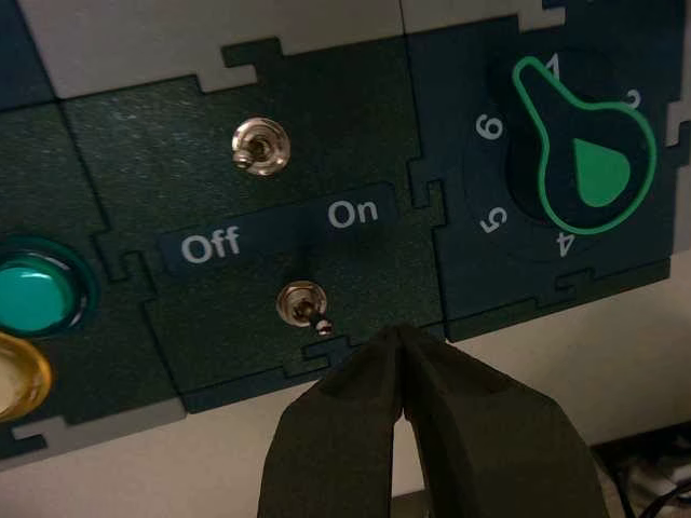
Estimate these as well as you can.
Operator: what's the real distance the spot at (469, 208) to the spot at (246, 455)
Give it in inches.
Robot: About 8.4 inches.
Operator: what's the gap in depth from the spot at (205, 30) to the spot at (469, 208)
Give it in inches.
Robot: About 1.2 inches.
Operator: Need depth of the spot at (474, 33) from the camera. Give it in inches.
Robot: About 5.7 inches.
